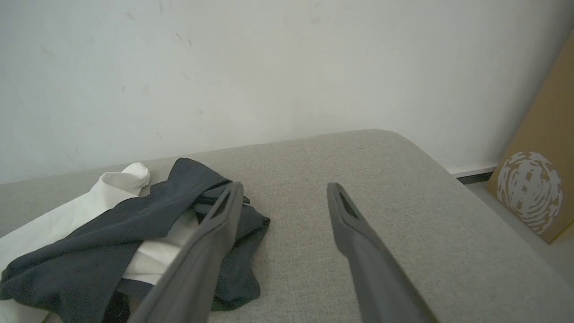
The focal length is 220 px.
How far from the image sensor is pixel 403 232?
257mm

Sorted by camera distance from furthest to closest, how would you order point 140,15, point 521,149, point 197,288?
point 521,149 → point 140,15 → point 197,288

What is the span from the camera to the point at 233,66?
482 mm

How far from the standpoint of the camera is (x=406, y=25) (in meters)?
0.464

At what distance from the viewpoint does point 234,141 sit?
23.36 inches

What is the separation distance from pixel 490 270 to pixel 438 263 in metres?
0.053

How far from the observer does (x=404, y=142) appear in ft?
1.413

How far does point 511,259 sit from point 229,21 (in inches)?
22.04

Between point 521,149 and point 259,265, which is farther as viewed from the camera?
point 521,149

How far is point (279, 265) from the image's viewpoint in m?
0.232

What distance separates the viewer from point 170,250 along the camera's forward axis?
222 millimetres

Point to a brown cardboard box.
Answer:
[533,188]

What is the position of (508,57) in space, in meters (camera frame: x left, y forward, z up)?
(-0.565, 0.525, 0.262)

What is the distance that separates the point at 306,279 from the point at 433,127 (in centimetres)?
61.4

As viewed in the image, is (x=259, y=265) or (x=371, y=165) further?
(x=371, y=165)

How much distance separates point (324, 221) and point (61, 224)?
343 mm

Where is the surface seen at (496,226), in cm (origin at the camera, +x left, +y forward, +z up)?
(-26.2, 26.2, -8.1)

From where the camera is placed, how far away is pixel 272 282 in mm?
219
